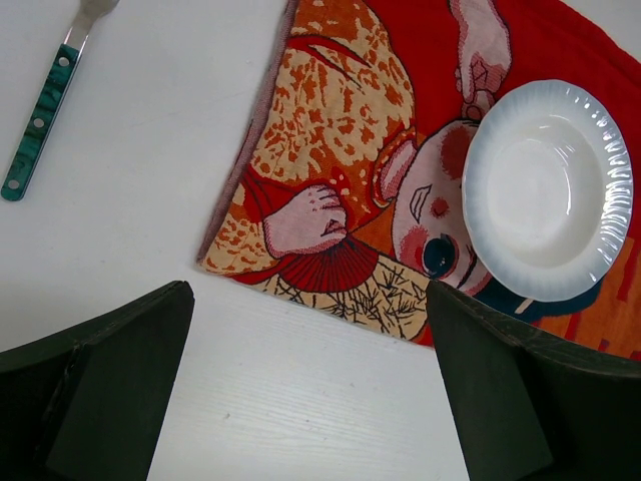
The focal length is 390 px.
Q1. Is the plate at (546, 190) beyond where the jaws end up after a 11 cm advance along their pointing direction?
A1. Yep.

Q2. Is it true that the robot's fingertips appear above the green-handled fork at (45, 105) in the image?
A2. Nope.

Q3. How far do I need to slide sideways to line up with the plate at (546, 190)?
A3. Approximately 23.6 cm right.

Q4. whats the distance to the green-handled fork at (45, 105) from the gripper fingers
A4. 25.0 cm.

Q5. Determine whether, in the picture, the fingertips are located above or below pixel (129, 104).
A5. The fingertips appear below pixel (129, 104) in the picture.

